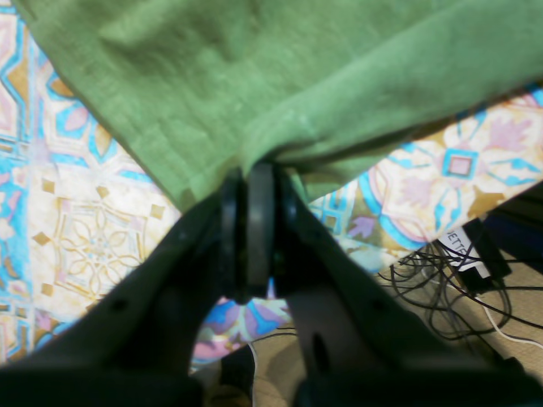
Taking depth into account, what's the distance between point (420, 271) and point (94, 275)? 84.7 cm
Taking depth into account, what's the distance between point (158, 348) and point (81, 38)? 15.7 cm
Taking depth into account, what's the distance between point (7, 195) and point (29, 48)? 8.6 cm
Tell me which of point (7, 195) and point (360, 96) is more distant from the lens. point (7, 195)
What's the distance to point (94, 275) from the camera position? 17.6 cm
